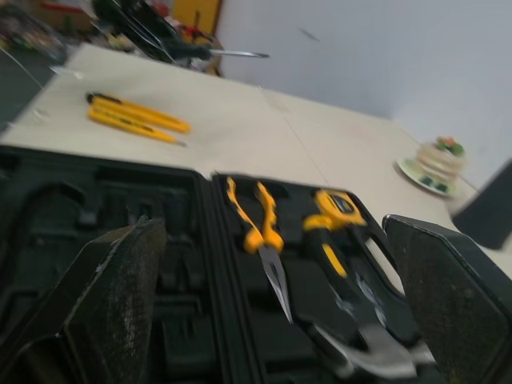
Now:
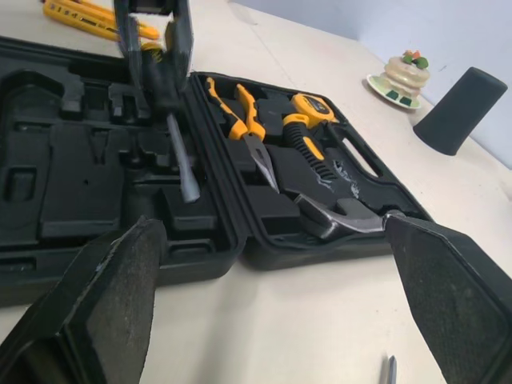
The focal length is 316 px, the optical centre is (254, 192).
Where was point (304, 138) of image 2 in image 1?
[324, 247]
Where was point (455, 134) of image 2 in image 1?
[500, 229]
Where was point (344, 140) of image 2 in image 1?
[370, 245]
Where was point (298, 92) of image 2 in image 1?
[321, 188]
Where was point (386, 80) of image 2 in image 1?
[419, 165]
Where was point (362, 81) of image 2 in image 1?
[393, 164]
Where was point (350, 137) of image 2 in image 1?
[377, 240]
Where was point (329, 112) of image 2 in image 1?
[354, 211]
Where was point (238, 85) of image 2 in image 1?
[258, 184]
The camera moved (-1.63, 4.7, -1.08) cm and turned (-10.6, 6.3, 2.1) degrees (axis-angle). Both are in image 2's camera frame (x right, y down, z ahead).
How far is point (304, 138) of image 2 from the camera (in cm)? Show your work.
Match in image 1: (324, 247)
Lens distortion: small
Corrected for the turn = (324, 247) rotated by (10.6, -6.3, -2.1) degrees = (288, 186)
Disparity in y = 186 − 138 = 48 px
Pixels from centre = 186 − 192 = -6 px
Depth = (focal length × move down − pixels from centre × move ahead) / disparity = (316 × 4.7 − (-6) × (-1.08)) / 48 = (1485.2 − 6.48) / 48 = 1478.72 / 48 = 30.8 cm
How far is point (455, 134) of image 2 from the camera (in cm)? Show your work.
Match in image 1: (500, 229)
Lens distortion: too large to triangulate
Depth by eye ≈ 48.8 cm
